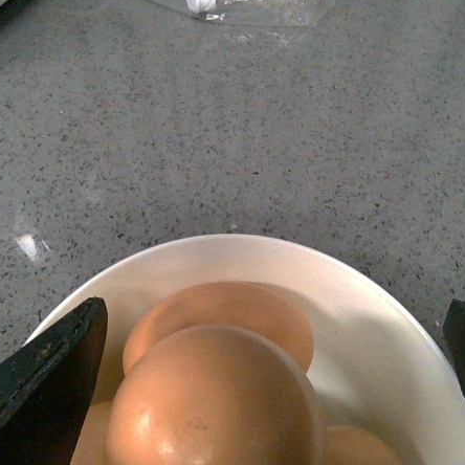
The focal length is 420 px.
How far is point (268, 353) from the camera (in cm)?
9.6
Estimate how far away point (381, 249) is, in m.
0.182
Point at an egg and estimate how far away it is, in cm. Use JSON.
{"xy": [215, 396], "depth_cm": 8.2}
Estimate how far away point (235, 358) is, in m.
0.091
